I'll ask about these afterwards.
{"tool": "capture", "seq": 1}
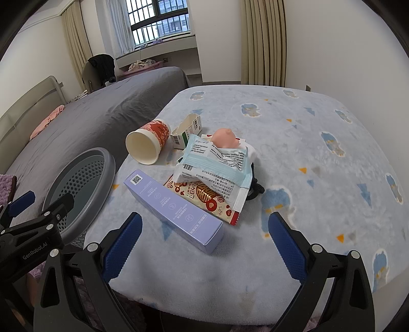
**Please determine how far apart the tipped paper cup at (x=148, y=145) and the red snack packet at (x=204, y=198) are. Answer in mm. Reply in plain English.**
146mm

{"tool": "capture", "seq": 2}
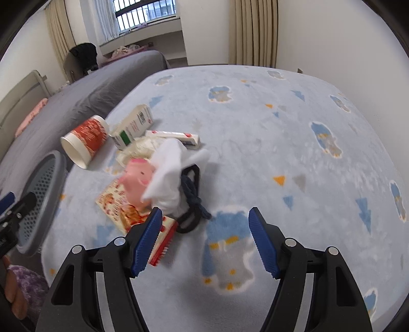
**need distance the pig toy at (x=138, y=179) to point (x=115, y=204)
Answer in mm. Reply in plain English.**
56mm or so.

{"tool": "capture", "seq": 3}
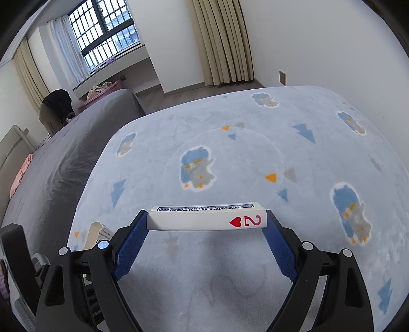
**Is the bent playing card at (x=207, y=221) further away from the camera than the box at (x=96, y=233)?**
no

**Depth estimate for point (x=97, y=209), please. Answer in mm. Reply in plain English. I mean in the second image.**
Looks like 173mm.

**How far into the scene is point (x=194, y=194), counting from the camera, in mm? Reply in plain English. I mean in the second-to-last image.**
It's 157mm away.

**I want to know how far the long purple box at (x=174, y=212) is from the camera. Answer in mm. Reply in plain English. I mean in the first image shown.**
167mm, roughly.

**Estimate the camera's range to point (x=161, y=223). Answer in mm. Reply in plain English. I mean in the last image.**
Its depth is about 109mm.

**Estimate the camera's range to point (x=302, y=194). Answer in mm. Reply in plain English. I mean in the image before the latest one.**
Somewhere near 159mm.

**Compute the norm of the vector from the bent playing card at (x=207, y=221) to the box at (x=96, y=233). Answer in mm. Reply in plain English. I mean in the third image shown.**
It comes to 152mm.

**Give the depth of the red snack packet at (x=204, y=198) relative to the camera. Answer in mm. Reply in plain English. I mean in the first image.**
The camera is 201mm from the red snack packet at (x=204, y=198).

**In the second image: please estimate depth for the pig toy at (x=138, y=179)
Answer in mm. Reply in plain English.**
Approximately 133mm.

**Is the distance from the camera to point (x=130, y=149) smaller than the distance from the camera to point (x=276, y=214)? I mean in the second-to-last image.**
no

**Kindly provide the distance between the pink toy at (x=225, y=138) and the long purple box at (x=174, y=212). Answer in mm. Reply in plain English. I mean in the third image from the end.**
Straight line: 108mm.

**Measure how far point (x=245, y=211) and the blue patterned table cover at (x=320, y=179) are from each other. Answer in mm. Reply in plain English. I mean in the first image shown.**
Looks like 148mm.

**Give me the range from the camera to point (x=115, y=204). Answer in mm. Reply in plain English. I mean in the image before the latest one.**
It's roughly 154mm from the lens.

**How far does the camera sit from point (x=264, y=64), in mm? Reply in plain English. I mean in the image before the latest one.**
Roughly 1345mm.

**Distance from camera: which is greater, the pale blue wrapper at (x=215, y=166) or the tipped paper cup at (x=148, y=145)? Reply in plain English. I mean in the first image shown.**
The tipped paper cup lies farther out.

